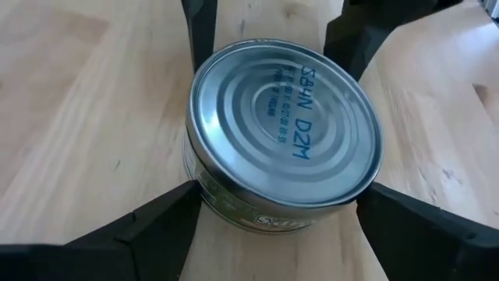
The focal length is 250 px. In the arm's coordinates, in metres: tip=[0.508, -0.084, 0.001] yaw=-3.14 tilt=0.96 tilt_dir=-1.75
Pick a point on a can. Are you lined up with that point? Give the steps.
Can: pixel (283, 145)
Where the gripper would land if it went straight down: (275, 187)
Offset right in the image ≈ -0.008 m (measured in the arm's xy plane; from this camera angle, the point appears right of the landing spot)
Offset up in the image ≈ 0.001 m
Image right, in the arm's axes = (cos(yaw), sin(yaw)) = (cos(-3.14), sin(-3.14)) = (-1.000, -0.002)
Image up, in the arm's axes = (-sin(yaw), cos(yaw)) = (0.002, -1.000)
Move = offset right * image right + offset up * image up = -0.008 * (-1.000, -0.002) + 0.001 * (0.002, -1.000) = (0.008, -0.001) m
Target = tip + move = (0.508, -0.084) + (0.008, -0.001) = (0.516, -0.085) m
Distance to move = sqrt(0.008^2 + (-0.001)^2) = 0.008 m
Lined up (within 0.02 m)? 0.008 < 0.02, so yes
